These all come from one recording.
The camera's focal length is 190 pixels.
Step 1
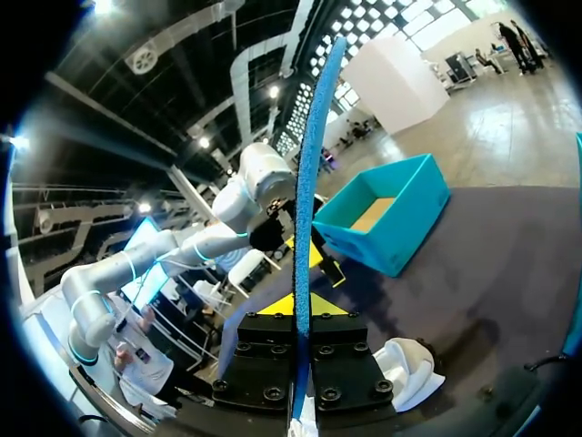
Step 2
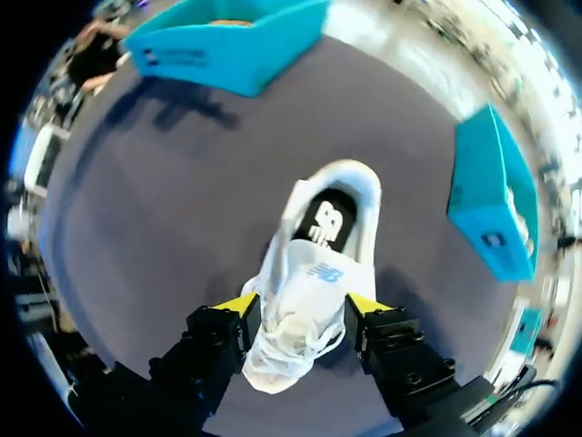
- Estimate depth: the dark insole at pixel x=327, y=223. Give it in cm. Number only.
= 21.4
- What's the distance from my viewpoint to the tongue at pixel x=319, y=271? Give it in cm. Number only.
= 14.7
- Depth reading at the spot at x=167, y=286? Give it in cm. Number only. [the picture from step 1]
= 280.3
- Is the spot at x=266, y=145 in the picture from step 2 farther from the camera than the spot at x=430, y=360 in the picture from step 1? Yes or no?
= yes
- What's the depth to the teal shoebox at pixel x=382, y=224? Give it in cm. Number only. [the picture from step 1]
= 35.2
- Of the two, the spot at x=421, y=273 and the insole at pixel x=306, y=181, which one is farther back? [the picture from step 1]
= spot at x=421, y=273
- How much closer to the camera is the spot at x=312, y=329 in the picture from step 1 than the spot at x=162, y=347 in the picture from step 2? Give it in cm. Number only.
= 11.6
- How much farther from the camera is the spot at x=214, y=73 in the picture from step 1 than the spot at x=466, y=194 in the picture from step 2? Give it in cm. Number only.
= 332.4
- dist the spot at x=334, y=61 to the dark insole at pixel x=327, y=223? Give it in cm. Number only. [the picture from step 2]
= 36.4
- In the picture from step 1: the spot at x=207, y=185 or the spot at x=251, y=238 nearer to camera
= spot at x=251, y=238
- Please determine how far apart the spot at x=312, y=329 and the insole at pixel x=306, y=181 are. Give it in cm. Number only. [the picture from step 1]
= 6.3
